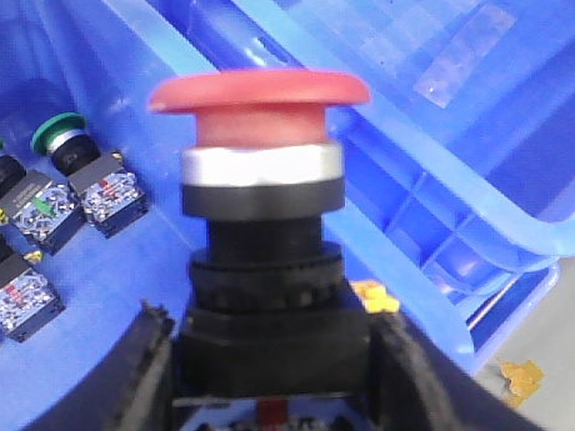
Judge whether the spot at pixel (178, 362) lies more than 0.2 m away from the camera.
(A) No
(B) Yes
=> A
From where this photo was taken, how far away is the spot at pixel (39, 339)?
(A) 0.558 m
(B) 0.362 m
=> B
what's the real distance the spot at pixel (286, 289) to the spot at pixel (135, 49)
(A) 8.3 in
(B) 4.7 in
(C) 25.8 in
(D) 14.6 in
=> A
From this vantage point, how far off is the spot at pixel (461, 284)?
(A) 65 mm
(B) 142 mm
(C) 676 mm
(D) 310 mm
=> D
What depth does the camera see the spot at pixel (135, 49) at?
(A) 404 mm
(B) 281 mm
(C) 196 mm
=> B
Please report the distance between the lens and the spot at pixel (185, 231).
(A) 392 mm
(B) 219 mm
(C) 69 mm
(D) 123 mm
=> A
